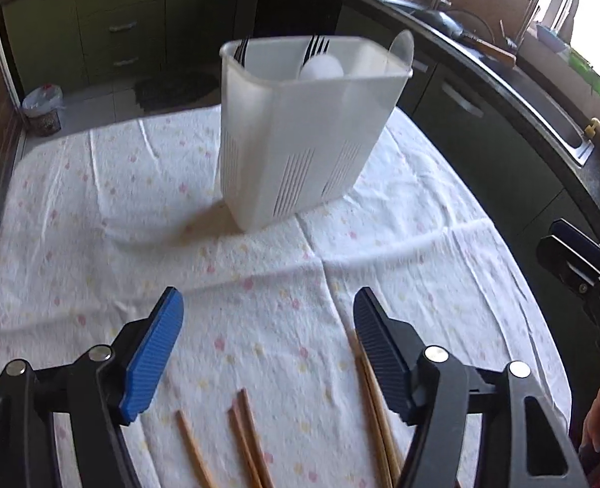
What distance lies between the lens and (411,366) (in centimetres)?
7.6

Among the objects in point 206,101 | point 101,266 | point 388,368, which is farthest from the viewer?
point 206,101

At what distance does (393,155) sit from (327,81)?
26.0 centimetres

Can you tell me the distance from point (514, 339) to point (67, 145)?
1.946 ft

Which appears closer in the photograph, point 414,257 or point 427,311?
point 427,311

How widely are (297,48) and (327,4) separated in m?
0.889

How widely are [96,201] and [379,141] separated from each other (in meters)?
0.368

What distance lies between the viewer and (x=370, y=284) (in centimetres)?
28.5

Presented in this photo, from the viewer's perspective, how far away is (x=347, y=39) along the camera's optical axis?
0.215 metres

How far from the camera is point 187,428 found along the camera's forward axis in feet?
0.614

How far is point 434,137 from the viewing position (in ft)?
2.293

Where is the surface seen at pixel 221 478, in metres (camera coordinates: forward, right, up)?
(0.173, -0.051, -0.174)

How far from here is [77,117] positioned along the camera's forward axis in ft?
4.155

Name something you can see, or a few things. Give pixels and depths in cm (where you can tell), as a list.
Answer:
- white cloth (110,188): 27.6 cm
- pale spoon (402,45)
- white plastic utensil holder (301,148): 21.3 cm

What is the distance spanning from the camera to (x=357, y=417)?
220 millimetres

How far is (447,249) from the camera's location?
1.078 ft

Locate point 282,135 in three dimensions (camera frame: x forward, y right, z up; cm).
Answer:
(19.0, -1.1, 6.9)

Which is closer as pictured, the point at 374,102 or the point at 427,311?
the point at 374,102
